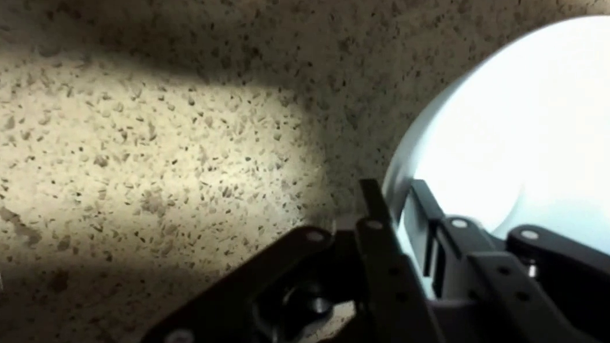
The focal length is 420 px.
Question: Quick one: depth of the point at (x=71, y=136)? Use a full sentence.
Answer: Seen from the camera, the point at (x=71, y=136) lies at a depth of 193 millimeters.

Question: How far away does the point at (x=291, y=24) sit from the point where this was shot? Use a full sentence.
Answer: In this image, the depth of the point at (x=291, y=24) is roughly 206 millimeters.

Question: In this image, which is closer: the point at (x=468, y=261) or the point at (x=148, y=138)? Use a full sentence.
Answer: Depth-wise, of the point at (x=468, y=261) and the point at (x=148, y=138), the nearer is the point at (x=468, y=261).

Question: What's the camera's distance to the point at (x=95, y=208)? Tell me briefly.
Answer: The depth of the point at (x=95, y=208) is 203 millimeters.

Question: i need the depth for the point at (x=302, y=33)
Use a full sentence.
Answer: In this image, the depth of the point at (x=302, y=33) is roughly 209 millimeters.

Question: What is the distance between the camera and the point at (x=77, y=29)? Tell me briefly.
Answer: The scene depth at the point at (x=77, y=29) is 183 millimeters.

Question: Between the point at (x=77, y=29) and the point at (x=71, y=136), how far is it? Reply in plain English.
Answer: Straight-line distance, the point at (x=71, y=136) to the point at (x=77, y=29): 46 millimeters.

